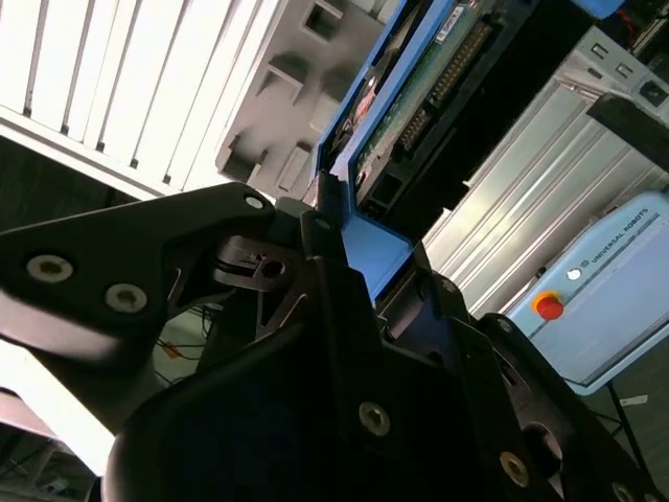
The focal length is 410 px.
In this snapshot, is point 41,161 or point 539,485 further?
point 41,161

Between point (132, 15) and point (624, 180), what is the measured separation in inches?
21.95

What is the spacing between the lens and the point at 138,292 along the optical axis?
7.0 centimetres

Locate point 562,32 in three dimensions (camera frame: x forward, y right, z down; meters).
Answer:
(0.107, 0.060, -0.056)

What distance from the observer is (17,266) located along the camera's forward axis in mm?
64

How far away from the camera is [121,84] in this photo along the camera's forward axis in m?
0.429

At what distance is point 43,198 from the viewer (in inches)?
55.83

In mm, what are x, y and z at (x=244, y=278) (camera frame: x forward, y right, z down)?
(106, -23, 8)

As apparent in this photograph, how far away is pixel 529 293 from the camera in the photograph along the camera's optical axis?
516 millimetres

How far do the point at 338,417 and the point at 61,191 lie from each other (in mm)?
1643

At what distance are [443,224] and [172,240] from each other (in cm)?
45.9

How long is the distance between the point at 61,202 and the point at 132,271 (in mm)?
1632

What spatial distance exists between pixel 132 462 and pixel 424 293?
9.1 cm

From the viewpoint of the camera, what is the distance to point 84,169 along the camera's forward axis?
48.1 cm

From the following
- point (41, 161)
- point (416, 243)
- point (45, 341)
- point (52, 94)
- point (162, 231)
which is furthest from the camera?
point (41, 161)

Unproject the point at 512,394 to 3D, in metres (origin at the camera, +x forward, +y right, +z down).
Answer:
(0.108, 0.047, 0.038)

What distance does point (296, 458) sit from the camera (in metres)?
0.061

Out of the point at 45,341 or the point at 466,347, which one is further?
the point at 466,347

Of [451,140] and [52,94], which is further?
[52,94]

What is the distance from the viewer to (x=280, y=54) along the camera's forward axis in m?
0.407

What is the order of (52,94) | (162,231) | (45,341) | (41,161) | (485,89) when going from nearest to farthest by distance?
(45,341) → (162,231) → (485,89) → (52,94) → (41,161)

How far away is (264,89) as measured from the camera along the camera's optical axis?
1.376 feet

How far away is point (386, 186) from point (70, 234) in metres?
0.088
